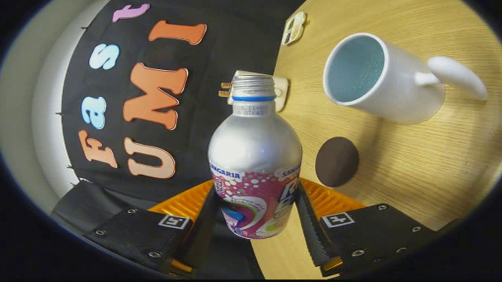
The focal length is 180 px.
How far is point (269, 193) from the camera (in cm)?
10.2
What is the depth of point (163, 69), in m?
0.655
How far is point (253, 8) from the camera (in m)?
0.608
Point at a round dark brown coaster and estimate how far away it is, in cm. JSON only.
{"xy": [336, 159], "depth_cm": 19.4}
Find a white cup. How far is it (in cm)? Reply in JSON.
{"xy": [397, 97], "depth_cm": 7.8}
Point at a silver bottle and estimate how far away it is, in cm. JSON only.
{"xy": [254, 155], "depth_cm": 9.5}
